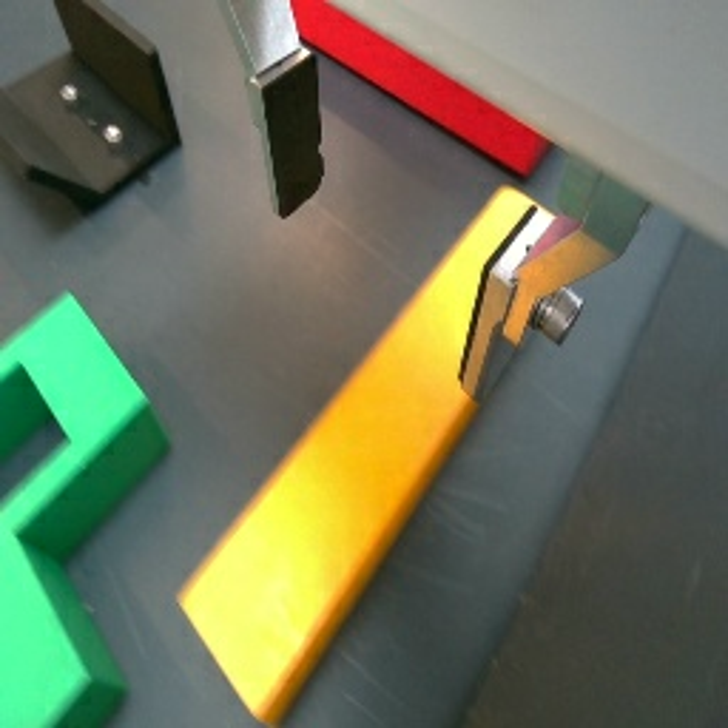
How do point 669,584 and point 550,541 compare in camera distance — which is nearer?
point 669,584

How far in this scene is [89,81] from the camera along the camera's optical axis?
0.307 metres

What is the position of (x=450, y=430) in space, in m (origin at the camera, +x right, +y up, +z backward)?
(0.036, -0.019, -0.167)

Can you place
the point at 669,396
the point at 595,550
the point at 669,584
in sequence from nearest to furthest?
the point at 669,584, the point at 595,550, the point at 669,396

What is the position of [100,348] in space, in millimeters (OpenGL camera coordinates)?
(-107, 5, -185)

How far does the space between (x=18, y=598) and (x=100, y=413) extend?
0.053m

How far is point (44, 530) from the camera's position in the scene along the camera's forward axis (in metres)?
0.163

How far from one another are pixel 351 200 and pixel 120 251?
0.438 ft

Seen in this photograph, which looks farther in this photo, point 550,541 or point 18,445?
point 18,445

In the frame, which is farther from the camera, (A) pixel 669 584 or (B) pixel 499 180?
(B) pixel 499 180

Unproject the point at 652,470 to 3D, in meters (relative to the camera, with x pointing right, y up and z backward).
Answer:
(0.112, -0.030, -0.166)

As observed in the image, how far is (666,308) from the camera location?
21.9cm

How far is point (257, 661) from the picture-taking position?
0.132 metres

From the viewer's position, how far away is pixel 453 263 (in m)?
0.198

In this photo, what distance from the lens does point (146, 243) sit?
0.824ft

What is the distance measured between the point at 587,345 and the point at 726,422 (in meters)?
0.072

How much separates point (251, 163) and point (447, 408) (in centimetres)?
18.5

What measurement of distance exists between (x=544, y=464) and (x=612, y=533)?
0.041 meters

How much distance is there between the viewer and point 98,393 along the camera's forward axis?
0.176 m

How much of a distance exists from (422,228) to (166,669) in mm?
204

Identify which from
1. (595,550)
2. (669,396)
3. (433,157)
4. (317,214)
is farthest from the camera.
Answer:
(433,157)

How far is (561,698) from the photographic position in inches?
5.34

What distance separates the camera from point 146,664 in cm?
16.3
